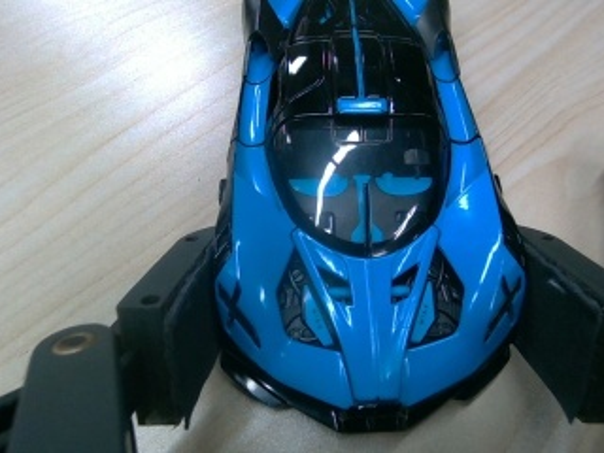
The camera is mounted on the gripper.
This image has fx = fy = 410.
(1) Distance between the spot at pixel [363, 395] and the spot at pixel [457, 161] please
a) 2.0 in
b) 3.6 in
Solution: a
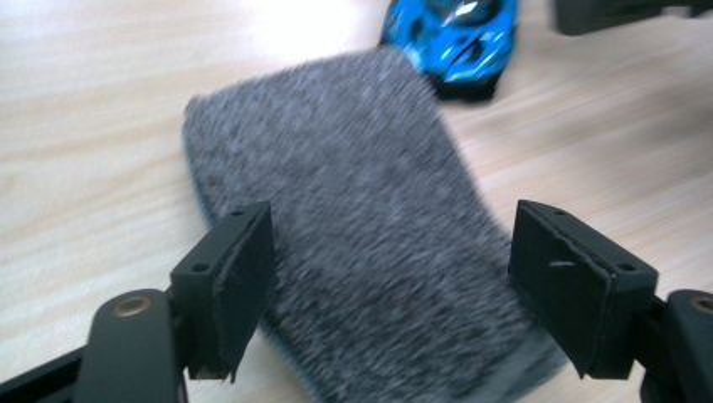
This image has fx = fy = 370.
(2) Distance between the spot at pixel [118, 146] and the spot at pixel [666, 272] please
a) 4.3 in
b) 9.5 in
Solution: b
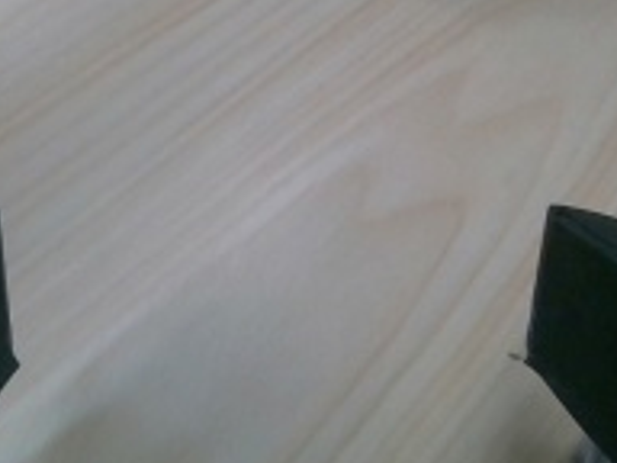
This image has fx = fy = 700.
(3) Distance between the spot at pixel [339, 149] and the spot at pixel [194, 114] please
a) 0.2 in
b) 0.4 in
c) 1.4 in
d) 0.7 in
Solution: c
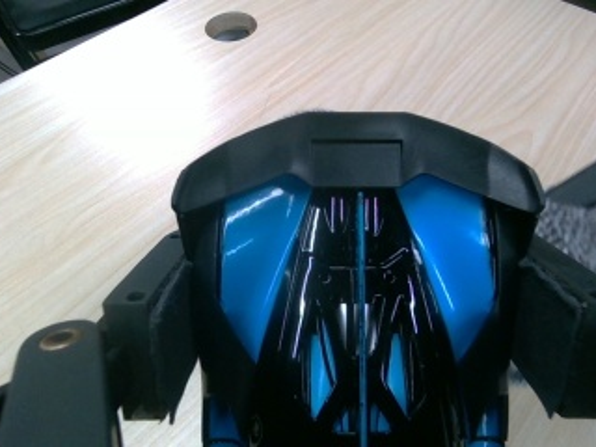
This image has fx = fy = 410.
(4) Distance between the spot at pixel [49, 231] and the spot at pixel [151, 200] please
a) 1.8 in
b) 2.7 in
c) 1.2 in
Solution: b
